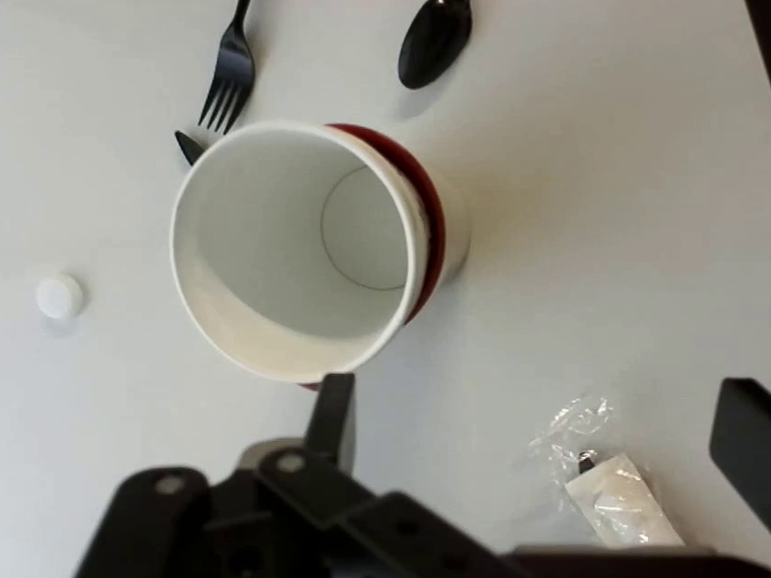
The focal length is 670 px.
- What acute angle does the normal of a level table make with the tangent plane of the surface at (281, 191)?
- About 1 deg
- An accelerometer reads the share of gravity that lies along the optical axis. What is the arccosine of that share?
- About 18 deg
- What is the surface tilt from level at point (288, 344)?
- About 79 deg
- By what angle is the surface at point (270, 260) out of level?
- About 85 deg
